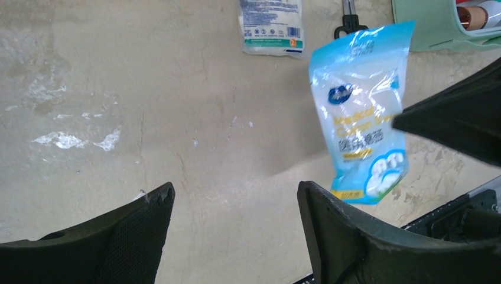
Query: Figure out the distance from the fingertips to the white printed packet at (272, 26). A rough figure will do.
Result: The gap is 0.23 m.
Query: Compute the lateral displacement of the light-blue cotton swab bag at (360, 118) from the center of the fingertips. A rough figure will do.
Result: Roughly 0.10 m right.
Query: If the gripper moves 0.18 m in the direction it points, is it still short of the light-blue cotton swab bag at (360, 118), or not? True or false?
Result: false
